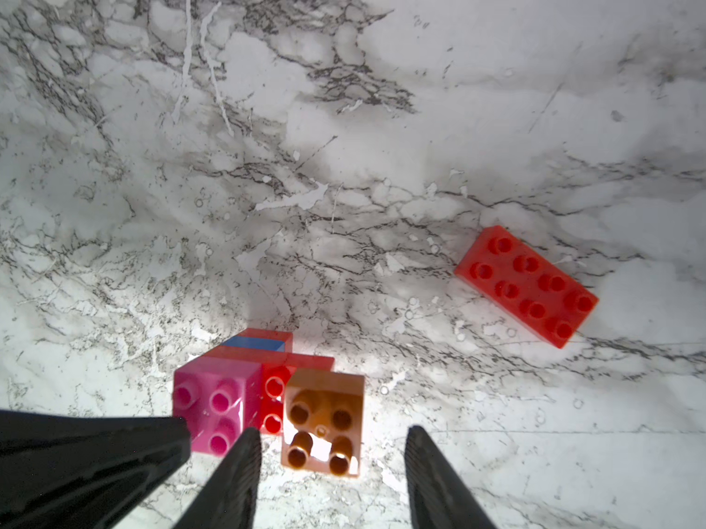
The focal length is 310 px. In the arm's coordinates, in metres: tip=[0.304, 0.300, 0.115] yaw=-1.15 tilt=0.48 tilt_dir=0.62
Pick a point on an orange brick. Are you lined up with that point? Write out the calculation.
Orange brick: pixel (323, 424)
Going straight down, the gripper lands at: (343, 409)
Offset right in the image ≈ -0.008 m
Offset up in the image ≈ -0.005 m
Image right, in the arm's axes = (cos(yaw), sin(yaw)) = (cos(-1.15), sin(-1.15)) = (0.408, -0.913)
Image up, in the arm's axes = (-sin(yaw), cos(yaw)) = (0.913, 0.408)
Move = offset right * image right + offset up * image up = -0.008 * (0.408, -0.913) + (-0.005) * (0.913, 0.408) = (-0.008, 0.005) m
New position = tip + move = (0.304, 0.300) + (-0.008, 0.005) = (0.296, 0.305) m
Distance to move = sqrt((-0.008)^2 + 0.005^2) = 0.009 m
Lined up (within 0.02 m)? 0.009 < 0.02, so yes
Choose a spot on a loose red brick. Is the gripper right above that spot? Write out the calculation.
Loose red brick: pixel (527, 284)
Going straight down, the gripper lands at: (343, 409)
Offset right in the image ≈ 0.093 m
Offset up in the image ≈ 0.045 m
Image right, in the arm's axes = (cos(yaw), sin(yaw)) = (cos(-1.15), sin(-1.15)) = (0.408, -0.913)
Image up, in the arm's axes = (-sin(yaw), cos(yaw)) = (0.913, 0.408)
Move = offset right * image right + offset up * image up = 0.093 * (0.408, -0.913) + 0.045 * (0.913, 0.408) = (0.079, -0.067) m
New position = tip + move = (0.304, 0.300) + (0.079, -0.067) = (0.383, 0.233) m
Distance to move = sqrt(0.079^2 + (-0.067)^2) = 0.104 m
Lined up (within 0.02 m)? 0.104 >= 0.02, so no
